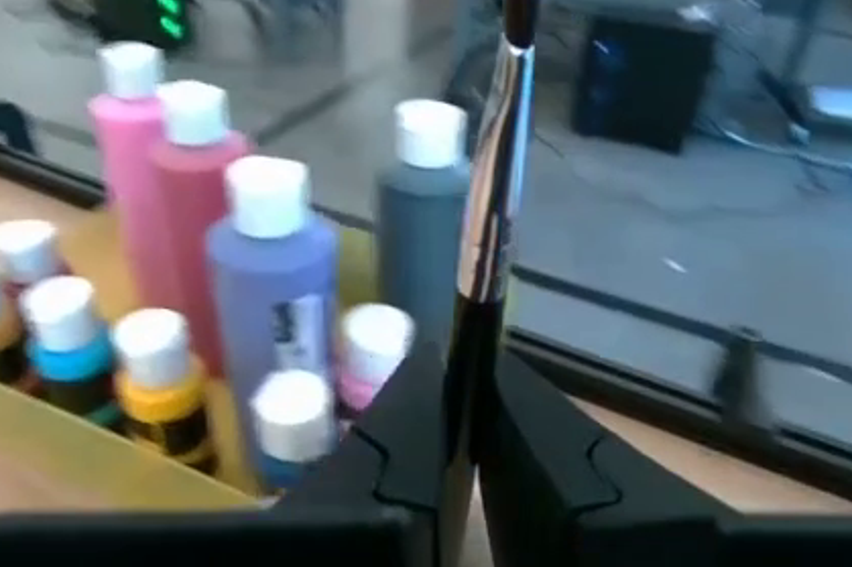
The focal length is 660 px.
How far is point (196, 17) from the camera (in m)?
3.870
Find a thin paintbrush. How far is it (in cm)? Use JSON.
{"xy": [507, 139], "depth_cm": 8.4}
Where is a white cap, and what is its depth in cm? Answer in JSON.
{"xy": [267, 179], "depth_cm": 24.2}
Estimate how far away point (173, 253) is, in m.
0.342
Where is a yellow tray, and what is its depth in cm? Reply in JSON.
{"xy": [76, 452], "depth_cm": 28.7}
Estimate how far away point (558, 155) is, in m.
2.561
